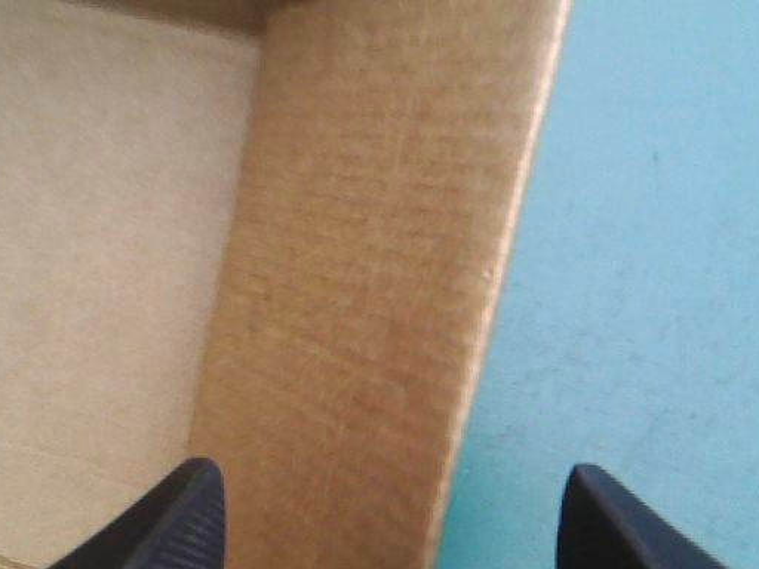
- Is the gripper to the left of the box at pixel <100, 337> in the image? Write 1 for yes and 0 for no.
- 0
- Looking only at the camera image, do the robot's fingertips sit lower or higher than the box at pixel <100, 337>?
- Lower
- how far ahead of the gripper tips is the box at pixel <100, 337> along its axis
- About 0.12 m
